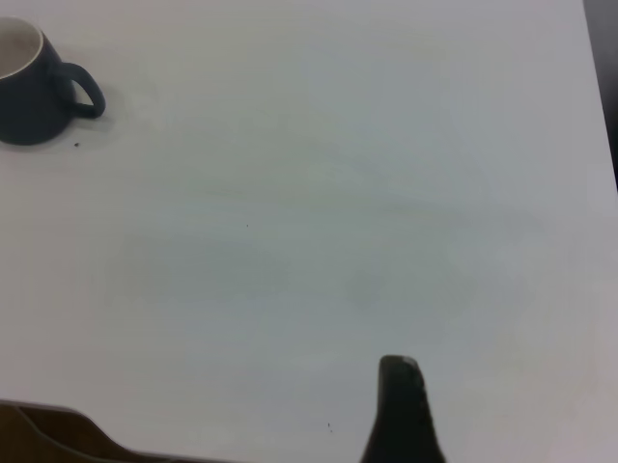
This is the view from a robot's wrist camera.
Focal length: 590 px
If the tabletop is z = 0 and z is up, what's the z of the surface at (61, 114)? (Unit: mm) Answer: It's 24 mm up.
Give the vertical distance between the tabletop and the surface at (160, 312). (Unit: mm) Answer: Its height is 0 mm.
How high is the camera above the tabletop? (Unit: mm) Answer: It's 457 mm up.
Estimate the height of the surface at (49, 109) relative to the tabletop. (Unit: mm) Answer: Its height is 38 mm.
